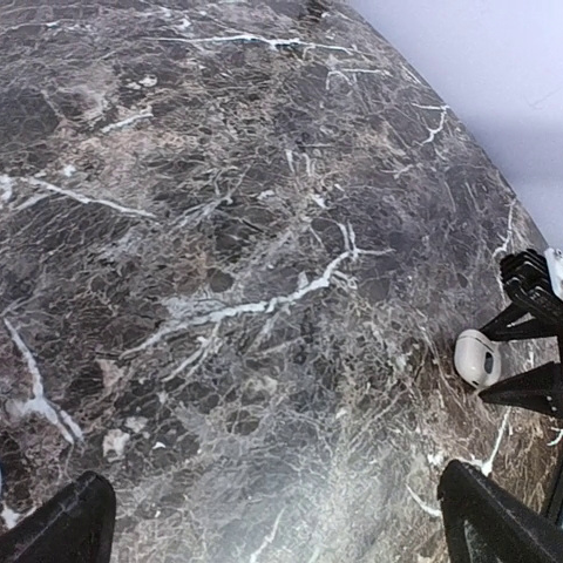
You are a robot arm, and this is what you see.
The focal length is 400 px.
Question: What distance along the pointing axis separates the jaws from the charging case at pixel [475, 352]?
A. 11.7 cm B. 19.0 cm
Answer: B.

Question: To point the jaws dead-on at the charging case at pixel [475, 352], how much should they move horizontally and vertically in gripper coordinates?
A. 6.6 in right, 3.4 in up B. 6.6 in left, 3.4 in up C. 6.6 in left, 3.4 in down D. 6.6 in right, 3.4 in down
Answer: D.

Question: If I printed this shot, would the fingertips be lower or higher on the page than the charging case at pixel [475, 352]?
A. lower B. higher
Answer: A.

